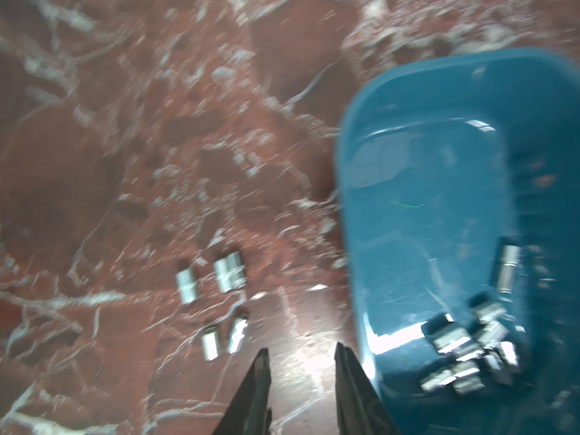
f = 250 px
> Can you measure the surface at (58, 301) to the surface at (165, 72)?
196 millimetres
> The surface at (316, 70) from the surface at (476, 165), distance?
154 millimetres
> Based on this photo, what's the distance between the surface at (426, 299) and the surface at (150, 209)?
241 millimetres
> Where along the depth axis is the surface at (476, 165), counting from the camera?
200 millimetres
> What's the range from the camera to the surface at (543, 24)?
201 millimetres
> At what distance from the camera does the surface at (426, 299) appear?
204 millimetres
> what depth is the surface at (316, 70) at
207 millimetres
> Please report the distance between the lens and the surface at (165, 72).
211 millimetres
